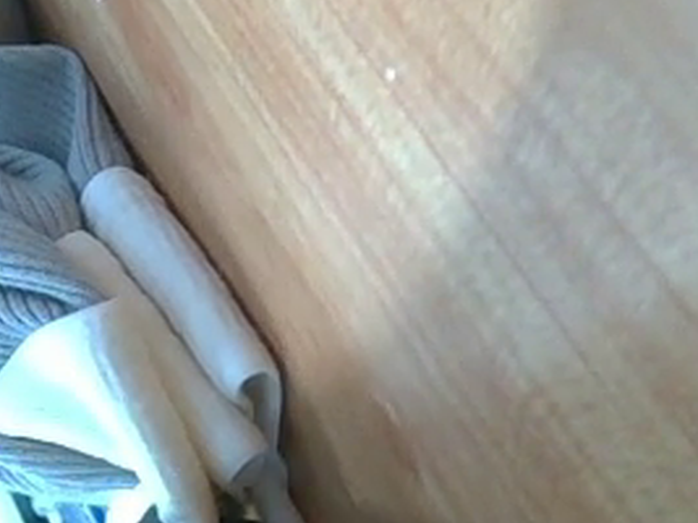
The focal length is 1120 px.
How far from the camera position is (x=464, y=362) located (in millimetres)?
82

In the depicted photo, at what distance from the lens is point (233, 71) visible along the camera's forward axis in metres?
0.100

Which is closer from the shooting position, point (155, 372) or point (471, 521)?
point (471, 521)

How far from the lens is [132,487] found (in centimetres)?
14.5

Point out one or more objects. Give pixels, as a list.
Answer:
- cream band (163, 364)

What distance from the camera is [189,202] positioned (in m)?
0.132

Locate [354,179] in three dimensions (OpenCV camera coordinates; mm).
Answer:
(0, -6, 86)

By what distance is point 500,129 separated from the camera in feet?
0.214

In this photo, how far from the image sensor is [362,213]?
0.088 meters

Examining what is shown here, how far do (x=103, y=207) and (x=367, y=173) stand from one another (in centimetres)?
6.5

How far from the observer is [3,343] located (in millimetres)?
139

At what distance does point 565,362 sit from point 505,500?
0.067 ft

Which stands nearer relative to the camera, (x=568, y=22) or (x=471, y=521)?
(x=568, y=22)

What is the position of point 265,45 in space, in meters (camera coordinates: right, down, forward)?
(-0.007, -0.017, 0.091)

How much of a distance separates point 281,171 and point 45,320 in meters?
0.050

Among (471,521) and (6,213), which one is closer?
(471,521)

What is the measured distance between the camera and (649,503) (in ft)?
0.220
